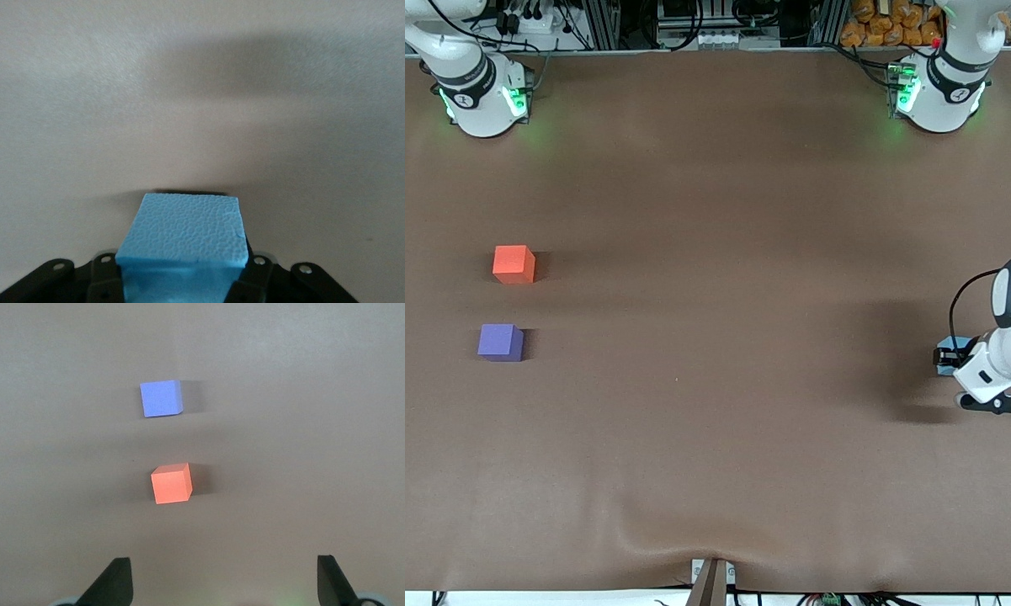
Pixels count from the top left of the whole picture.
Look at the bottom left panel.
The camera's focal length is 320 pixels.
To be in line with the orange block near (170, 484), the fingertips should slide 12.5 cm to the left.
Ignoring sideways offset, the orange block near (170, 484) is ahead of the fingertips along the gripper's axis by 42.3 cm.
